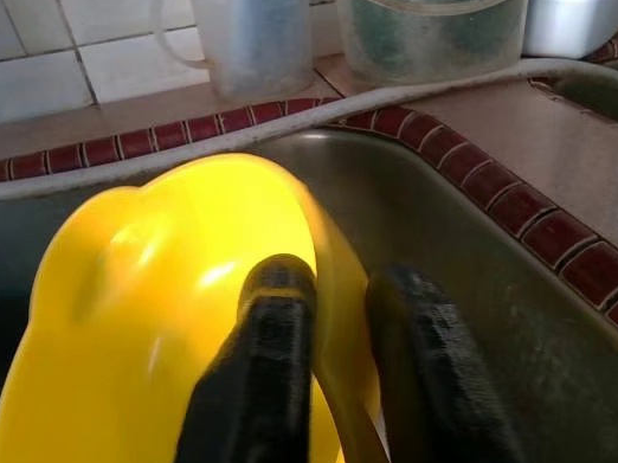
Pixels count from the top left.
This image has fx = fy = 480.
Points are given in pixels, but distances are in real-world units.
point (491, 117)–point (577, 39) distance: 10 cm
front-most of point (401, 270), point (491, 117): Point (401, 270)
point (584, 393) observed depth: 16 cm
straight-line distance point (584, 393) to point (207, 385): 15 cm
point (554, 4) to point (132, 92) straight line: 27 cm
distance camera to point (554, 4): 28 cm
